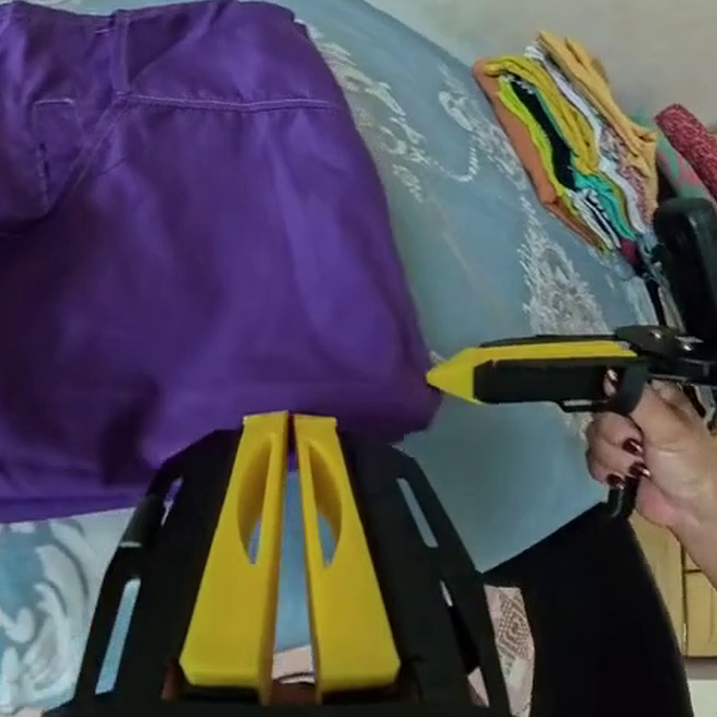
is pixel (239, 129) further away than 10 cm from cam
yes
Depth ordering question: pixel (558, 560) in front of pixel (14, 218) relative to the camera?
no
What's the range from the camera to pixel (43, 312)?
approx. 18.6 cm
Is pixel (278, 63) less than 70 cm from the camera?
yes
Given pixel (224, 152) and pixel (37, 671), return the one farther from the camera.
pixel (224, 152)
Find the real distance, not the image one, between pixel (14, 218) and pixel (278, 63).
approx. 25.9 cm
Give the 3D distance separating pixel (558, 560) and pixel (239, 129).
approx. 59.4 cm
